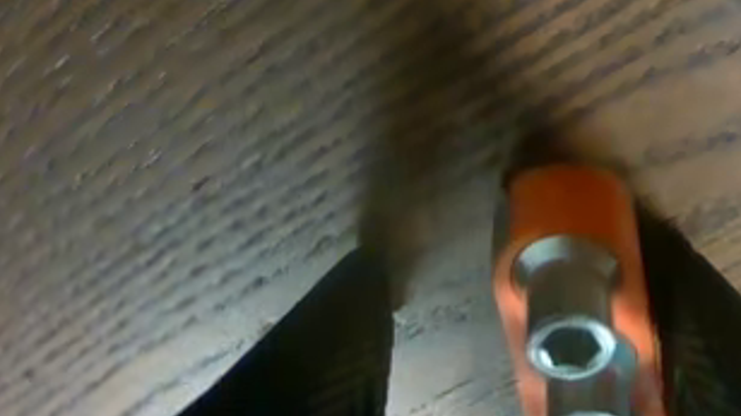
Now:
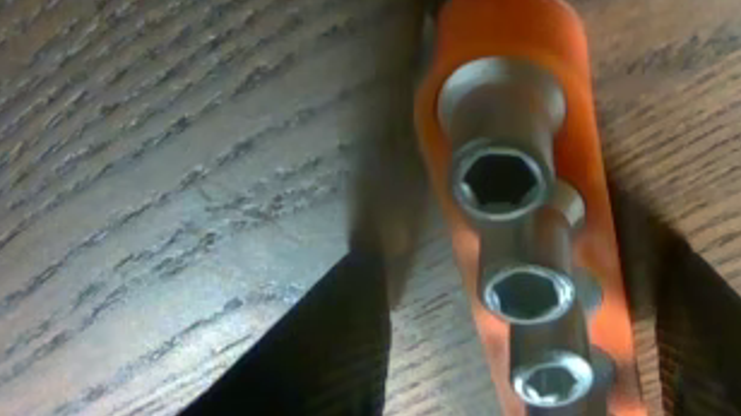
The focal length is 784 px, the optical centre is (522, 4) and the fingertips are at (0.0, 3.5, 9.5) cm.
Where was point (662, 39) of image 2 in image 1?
[671, 210]
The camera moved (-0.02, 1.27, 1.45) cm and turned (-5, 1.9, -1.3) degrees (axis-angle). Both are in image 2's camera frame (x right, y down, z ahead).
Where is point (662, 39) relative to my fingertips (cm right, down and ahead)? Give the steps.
Match in image 1: (671, 210)
Lens distortion: small
With the camera's turn undone = (671, 210) rotated by (5, -1.9, 1.3) degrees = (638, 140)
Parallax in y = 140 - 39 = 101 px
Pixels from centre = 140 - 4 = 136 px
Depth = (focal length * move down - pixels from centre * move ahead) / parallax = (784 * 1.27 - 136 * 1.45) / 101 = (995.68 - 197.2) / 101 = 798.48 / 101 = 7.9 cm
Right of the camera = (x - centre x) * depth / focal length = (662 - 522) * 7.9 / 784 = 1.4 cm
Down from the camera = (y - centre y) * depth / focal length = (39 - 4) * 7.9 / 784 = 0.4 cm
Offset = (right, down, depth) - fingertips = (1.4, 0.4, 7.9) - (0.0, 3.5, 9.5) = (1.4, -3.1, -1.6) cm
Between the fingers? no
